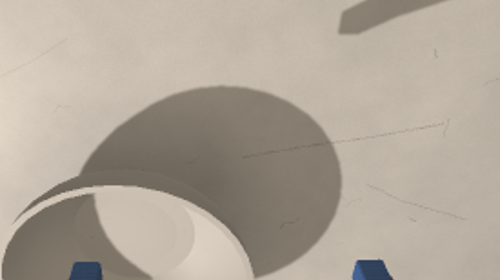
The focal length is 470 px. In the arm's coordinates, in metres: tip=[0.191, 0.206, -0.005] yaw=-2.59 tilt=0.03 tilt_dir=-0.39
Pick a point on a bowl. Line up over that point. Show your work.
Bowl: pixel (144, 260)
Going straight down, the gripper lands at: (216, 132)
Gap right in the image ≈ -0.038 m
Gap up in the image ≈ -0.077 m
Image right, in the arm's axes = (cos(yaw), sin(yaw)) = (cos(-2.59), sin(-2.59)) = (-0.852, -0.524)
Image up, in the arm's axes = (-sin(yaw), cos(yaw)) = (0.524, -0.852)
Move = gap right × image right + gap up × image up = -0.038 × (-0.852, -0.524) + (-0.077) × (0.524, -0.852) = (-0.008, 0.086) m
Target = tip + move = (0.191, 0.206) + (-0.008, 0.086) = (0.183, 0.292) m
Distance to move = √((-0.008)² + 0.086²) = 0.086 m
Lined up to begin with (within 0.02 m)? 0.086 ≥ 0.02, so no
